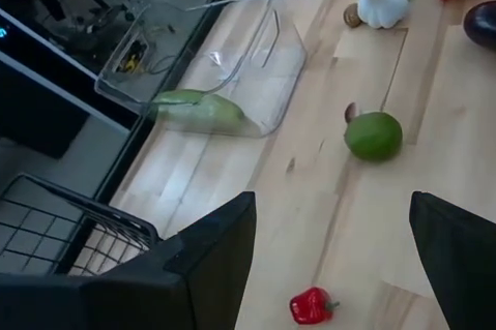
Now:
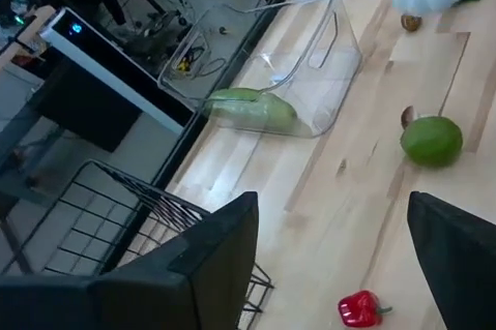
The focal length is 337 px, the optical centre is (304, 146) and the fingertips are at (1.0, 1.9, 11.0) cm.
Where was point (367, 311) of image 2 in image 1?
[316, 308]
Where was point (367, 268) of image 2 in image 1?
[316, 266]
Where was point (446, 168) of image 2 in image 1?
[388, 161]
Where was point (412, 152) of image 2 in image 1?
[355, 148]
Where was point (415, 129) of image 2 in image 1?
[358, 126]
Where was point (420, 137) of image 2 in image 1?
[363, 133]
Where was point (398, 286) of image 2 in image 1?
[346, 281]
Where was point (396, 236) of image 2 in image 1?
[342, 233]
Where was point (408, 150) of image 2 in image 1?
[351, 146]
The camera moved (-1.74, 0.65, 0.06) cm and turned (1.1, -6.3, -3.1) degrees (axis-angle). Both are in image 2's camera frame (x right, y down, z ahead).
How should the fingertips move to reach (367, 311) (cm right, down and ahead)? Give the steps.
Same point in image 1: (316, 308)
Lens distortion: small
With the camera's turn undone = (316, 308) rotated by (-1.1, 6.3, 3.1) degrees = (345, 319)
Shift in x = 345 - 367 = -22 px
Pixels from centre = 345 - 304 = 41 px
Depth = (focal length · move right - pixels from centre · move ahead) / shift = (337 · (-1.74) - 41 · 0.06) / (-22) = (-586.38 - 2.46) / (-22) = -588.84 / (-22) = 26.8 cm
Right of the camera = (x - centre x) · depth / focal length = (367 - 304) · 26.8 / 337 = 5.0 cm
Down from the camera = (y - centre y) · depth / focal length = (311 - 146) · 26.8 / 337 = 13.1 cm
Offset = (right, down, depth) - fingertips = (5.0, 13.1, 26.8) - (1.0, 1.9, 11.0) = (4.0, 11.2, 15.8) cm
Between the fingers? no
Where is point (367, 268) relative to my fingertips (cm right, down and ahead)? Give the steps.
Same point in image 1: (316, 266)
Lens distortion: small
With the camera's turn undone = (316, 266) rotated by (-1.1, 6.3, 3.1) degrees = (347, 276)
Shift in x = 347 - 367 = -20 px
Pixels from centre = 347 - 304 = 43 px
Depth = (focal length · move right - pixels from centre · move ahead) / shift = (337 · (-1.74) - 43 · 0.06) / (-20) = (-586.38 - 2.58) / (-20) = -588.96 / (-20) = 29.4 cm
Right of the camera = (x - centre x) · depth / focal length = (367 - 304) · 29.4 / 337 = 5.5 cm
Down from the camera = (y - centre y) · depth / focal length = (268 - 146) · 29.4 / 337 = 10.6 cm
Offset = (right, down, depth) - fingertips = (5.5, 10.6, 29.4) - (1.0, 1.9, 11.0) = (4.5, 8.7, 18.4) cm
Between the fingers? no
